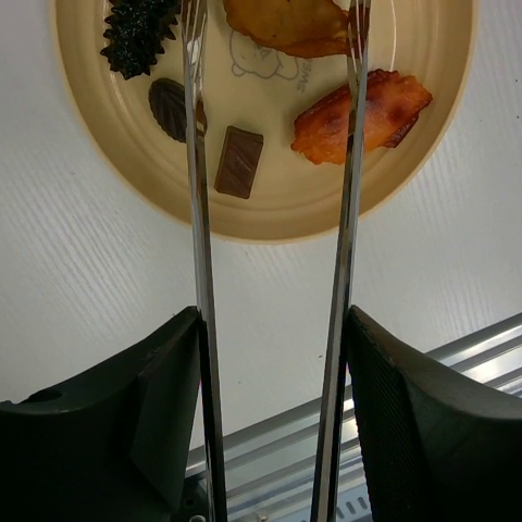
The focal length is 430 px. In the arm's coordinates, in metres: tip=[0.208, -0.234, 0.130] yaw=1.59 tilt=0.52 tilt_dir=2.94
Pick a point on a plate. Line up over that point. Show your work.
Plate: pixel (78, 98)
Spot straight below the gripper: (252, 236)
Error right in the picture ≈ -0.082 m
Error up in the picture ≈ 0.074 m
Picture right, in the arm's axes = (cos(yaw), sin(yaw)) = (cos(1.59), sin(1.59)) = (-0.019, 1.000)
Picture up, in the arm's axes = (-sin(yaw), cos(yaw)) = (-1.000, -0.019)
Move = error right × picture right + error up × picture up = -0.082 × (-0.019, 1.000) + 0.074 × (-1.000, -0.019) = (-0.072, -0.083) m
New position = tip + move = (0.208, -0.234) + (-0.072, -0.083) = (0.136, -0.317) m
Distance to move = √((-0.072)² + (-0.083)²) = 0.110 m
Lined up already (within 0.02 m)? 0.110 ≥ 0.02, so no
